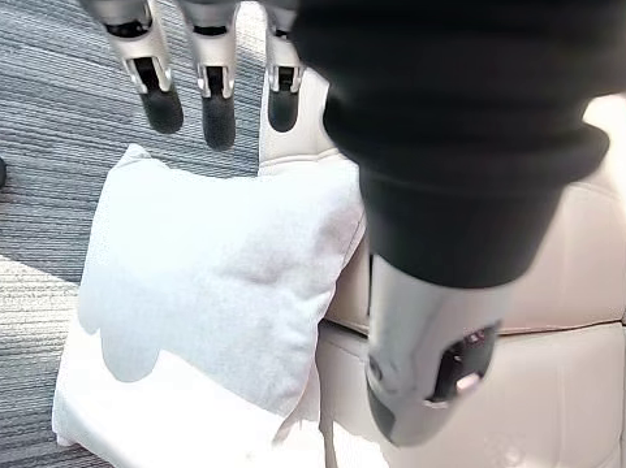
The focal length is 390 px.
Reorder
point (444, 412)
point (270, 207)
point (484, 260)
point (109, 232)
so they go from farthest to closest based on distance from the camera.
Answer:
point (109, 232) > point (270, 207) > point (444, 412) > point (484, 260)

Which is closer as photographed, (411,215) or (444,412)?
(411,215)

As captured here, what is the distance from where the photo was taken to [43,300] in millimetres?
486

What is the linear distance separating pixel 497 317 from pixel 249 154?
0.63m

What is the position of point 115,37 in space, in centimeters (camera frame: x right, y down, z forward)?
(-6.1, -6.0, 11.5)

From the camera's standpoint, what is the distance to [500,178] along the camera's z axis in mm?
57

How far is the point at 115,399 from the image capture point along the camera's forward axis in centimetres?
37.5

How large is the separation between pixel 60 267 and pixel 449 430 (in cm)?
48.0

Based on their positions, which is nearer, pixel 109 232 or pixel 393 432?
pixel 393 432

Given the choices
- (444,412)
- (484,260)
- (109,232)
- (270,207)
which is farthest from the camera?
(109,232)

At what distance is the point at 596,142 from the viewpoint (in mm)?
63

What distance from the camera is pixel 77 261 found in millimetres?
511

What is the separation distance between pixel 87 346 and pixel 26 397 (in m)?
0.14

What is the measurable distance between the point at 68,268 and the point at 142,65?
46.8 centimetres

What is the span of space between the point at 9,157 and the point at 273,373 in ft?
1.41

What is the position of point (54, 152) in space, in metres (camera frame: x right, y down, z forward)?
(-0.336, -0.106, 0.488)

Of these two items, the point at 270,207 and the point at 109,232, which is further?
the point at 109,232

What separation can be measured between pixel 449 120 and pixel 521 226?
0.02 metres

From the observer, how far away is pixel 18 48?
467 millimetres

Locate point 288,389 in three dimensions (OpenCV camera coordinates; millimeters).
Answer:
(-19, 118, 307)

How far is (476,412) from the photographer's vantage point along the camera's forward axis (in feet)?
1.19

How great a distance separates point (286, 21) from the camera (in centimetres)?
10.2

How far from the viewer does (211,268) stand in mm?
345
